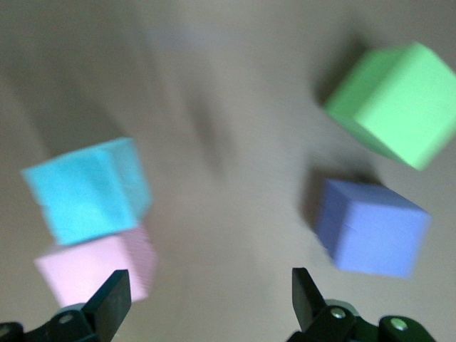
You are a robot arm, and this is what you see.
- end effector tip to the blue cube @ x=90, y=190 distance: 0.102 m
